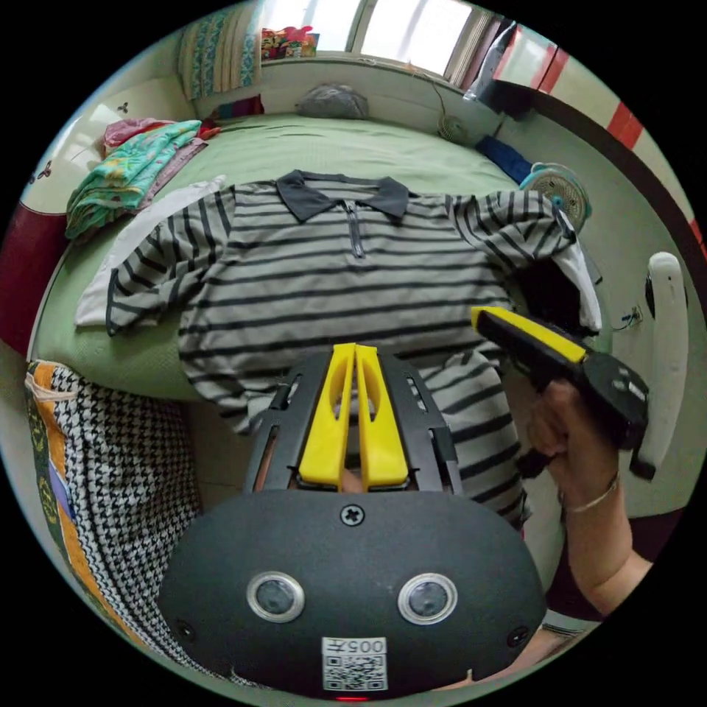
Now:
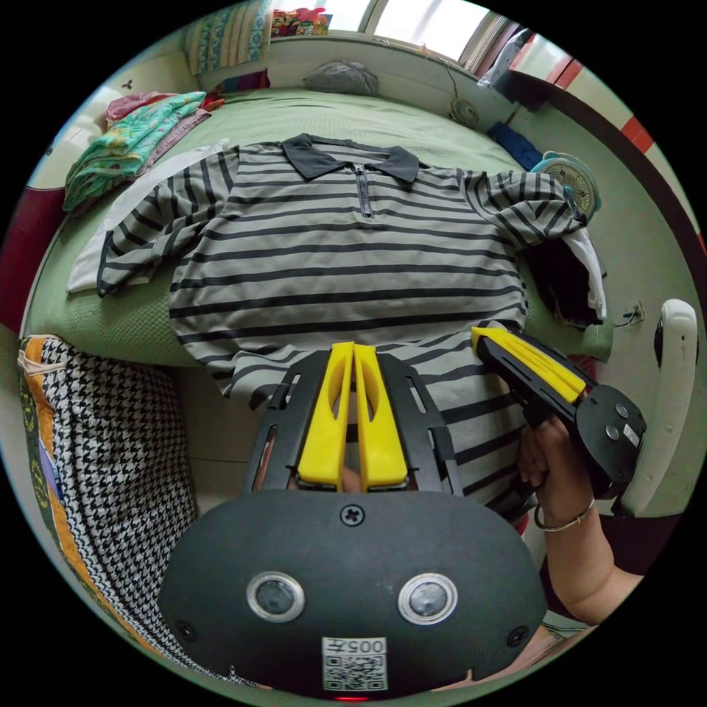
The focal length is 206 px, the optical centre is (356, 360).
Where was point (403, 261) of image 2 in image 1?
[393, 301]
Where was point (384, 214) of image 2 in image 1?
[374, 253]
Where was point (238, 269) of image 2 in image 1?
[240, 316]
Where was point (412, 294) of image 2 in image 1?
[403, 332]
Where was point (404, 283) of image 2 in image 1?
[395, 322]
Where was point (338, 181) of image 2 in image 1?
[330, 221]
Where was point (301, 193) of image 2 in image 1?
[296, 236]
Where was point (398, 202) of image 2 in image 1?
[388, 239]
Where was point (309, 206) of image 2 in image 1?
[304, 249]
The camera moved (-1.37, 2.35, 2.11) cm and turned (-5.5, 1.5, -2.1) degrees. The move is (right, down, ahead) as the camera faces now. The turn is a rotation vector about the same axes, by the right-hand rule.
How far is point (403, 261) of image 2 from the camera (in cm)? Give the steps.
Same point in image 1: (393, 301)
Lens distortion: too large to triangulate
Depth by eye ~ 25.9 cm
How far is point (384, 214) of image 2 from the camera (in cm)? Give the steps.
Same point in image 1: (374, 253)
Lens distortion: too large to triangulate
Depth by eye ~ 26.9 cm
